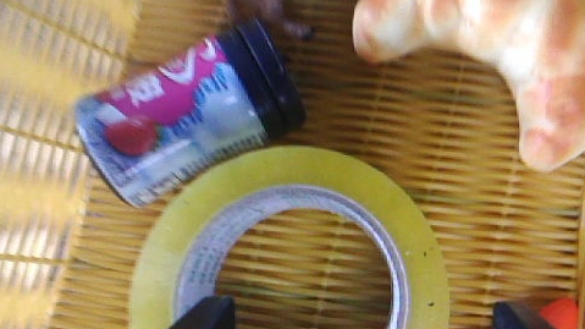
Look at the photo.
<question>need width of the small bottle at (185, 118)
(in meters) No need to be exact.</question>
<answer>0.04 meters</answer>
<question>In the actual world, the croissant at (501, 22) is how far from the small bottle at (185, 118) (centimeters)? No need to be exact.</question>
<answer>13 centimeters</answer>
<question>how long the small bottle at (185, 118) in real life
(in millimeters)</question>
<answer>78 millimeters</answer>
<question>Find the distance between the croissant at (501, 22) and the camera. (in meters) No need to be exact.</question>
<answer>0.24 meters</answer>
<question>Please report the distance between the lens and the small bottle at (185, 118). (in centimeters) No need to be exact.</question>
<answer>23 centimeters</answer>
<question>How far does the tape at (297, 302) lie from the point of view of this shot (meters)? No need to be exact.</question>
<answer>0.26 meters</answer>
